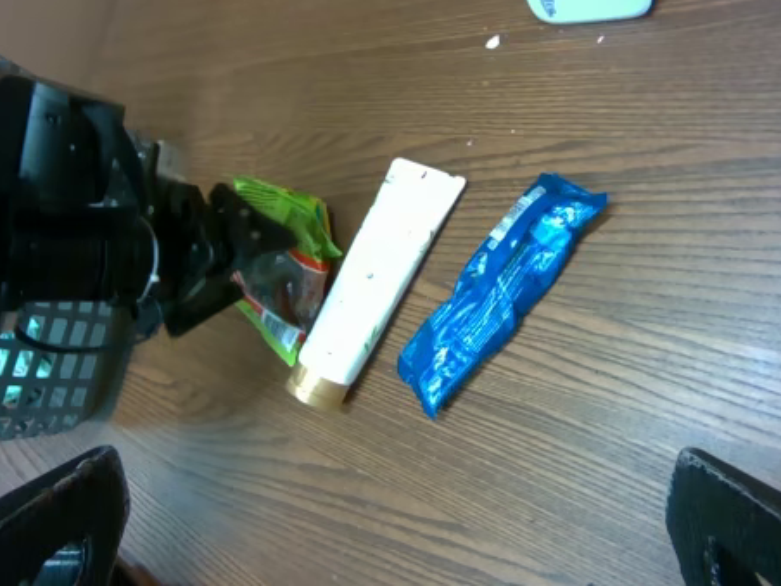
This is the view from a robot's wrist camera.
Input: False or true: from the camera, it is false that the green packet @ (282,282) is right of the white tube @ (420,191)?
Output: true
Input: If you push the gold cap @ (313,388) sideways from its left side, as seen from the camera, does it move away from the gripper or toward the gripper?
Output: toward the gripper
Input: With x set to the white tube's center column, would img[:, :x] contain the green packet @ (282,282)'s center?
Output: yes
